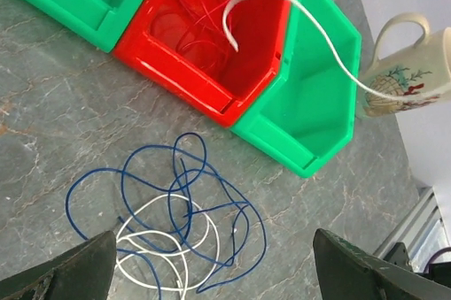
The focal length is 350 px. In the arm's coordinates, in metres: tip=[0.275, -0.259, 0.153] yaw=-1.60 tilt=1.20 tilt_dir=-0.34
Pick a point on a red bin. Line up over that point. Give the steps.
Red bin: pixel (183, 65)
Going straight down, the gripper lands at: (97, 253)
Offset right in the image ≈ 0.041 m
Offset up in the image ≈ 0.148 m
Image right, in the arm's axes = (cos(yaw), sin(yaw)) = (cos(-1.60), sin(-1.60)) = (-0.029, -1.000)
Image up, in the arm's axes = (-sin(yaw), cos(yaw)) = (1.000, -0.029)
Move = offset right × image right + offset up × image up = 0.041 × (-0.029, -1.000) + 0.148 × (1.000, -0.029) = (0.147, -0.045) m
Target = tip + move = (0.275, -0.259) + (0.147, -0.045) = (0.422, -0.304) m
Length of the move = √(0.147² + (-0.045)²) = 0.154 m
Lined up before the move (within 0.02 m)? 0.154 ≥ 0.02, so no
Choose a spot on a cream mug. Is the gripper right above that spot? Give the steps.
Cream mug: pixel (430, 65)
Going straight down, the gripper lands at: (97, 253)
Offset right in the image ≈ 0.355 m
Offset up in the image ≈ 0.238 m
Image right, in the arm's axes = (cos(yaw), sin(yaw)) = (cos(-1.60), sin(-1.60)) = (-0.029, -1.000)
Image up, in the arm's axes = (-sin(yaw), cos(yaw)) = (1.000, -0.029)
Move = offset right × image right + offset up × image up = 0.355 × (-0.029, -1.000) + 0.238 × (1.000, -0.029) = (0.228, -0.362) m
Target = tip + move = (0.275, -0.259) + (0.228, -0.362) = (0.503, -0.621) m
Length of the move = √(0.228² + (-0.362)²) = 0.428 m
Lined up (within 0.02 m)? 0.428 ≥ 0.02, so no
